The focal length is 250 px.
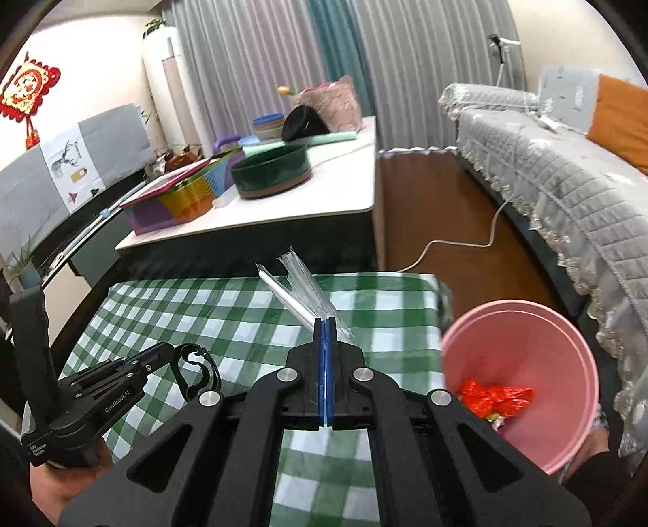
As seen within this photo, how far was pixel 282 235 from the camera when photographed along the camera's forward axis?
0.335m

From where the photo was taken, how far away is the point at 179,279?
1.453 feet

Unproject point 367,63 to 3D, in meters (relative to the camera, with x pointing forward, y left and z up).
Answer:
(1.453, -0.345, 1.598)

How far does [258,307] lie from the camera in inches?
13.35

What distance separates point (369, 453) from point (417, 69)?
223.4 cm

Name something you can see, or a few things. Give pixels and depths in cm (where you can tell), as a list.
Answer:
- white cable [457, 243]
- grey quilted sofa [567, 194]
- pink bin [522, 377]: 29.8 cm

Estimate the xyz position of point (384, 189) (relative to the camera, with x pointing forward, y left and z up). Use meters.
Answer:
(1.337, -0.347, 0.437)

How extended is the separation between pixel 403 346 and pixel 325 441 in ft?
0.412

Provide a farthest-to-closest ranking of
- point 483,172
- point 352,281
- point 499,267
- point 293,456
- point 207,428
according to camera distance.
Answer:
1. point 483,172
2. point 499,267
3. point 352,281
4. point 293,456
5. point 207,428

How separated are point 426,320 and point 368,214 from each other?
0.143 meters

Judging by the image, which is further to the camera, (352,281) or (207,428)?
(352,281)

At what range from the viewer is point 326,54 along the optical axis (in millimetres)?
1438

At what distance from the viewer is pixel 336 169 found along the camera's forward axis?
17.28 inches

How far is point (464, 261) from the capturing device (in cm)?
74.4

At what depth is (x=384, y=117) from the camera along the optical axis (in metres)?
1.754

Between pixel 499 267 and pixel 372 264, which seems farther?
pixel 499 267

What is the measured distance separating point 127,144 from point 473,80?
8.780ft

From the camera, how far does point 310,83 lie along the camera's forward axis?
1.672 meters
